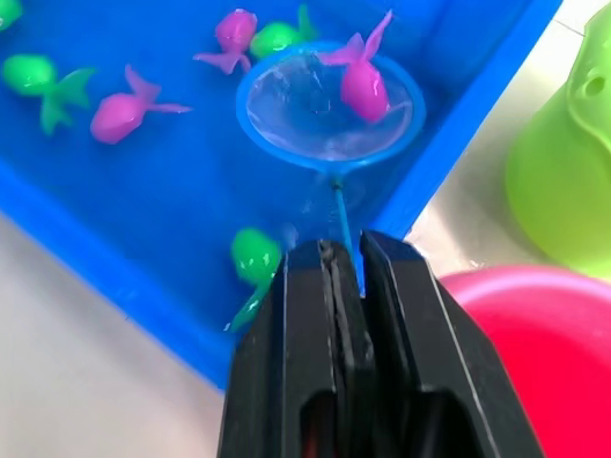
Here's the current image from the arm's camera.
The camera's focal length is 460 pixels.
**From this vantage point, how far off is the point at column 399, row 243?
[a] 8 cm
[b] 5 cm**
a

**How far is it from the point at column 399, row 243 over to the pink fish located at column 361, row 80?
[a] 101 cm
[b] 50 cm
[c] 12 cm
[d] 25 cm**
c

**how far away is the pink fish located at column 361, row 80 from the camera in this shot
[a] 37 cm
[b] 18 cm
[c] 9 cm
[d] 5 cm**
b

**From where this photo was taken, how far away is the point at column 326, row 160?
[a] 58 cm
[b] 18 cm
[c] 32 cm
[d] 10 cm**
b

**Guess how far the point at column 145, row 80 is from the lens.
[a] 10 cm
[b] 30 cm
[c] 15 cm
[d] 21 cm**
d

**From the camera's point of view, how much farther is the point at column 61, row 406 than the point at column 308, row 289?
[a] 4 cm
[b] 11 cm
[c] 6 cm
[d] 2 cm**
b

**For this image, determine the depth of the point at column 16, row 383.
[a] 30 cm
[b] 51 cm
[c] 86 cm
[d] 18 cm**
d

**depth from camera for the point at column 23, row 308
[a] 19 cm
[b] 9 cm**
a

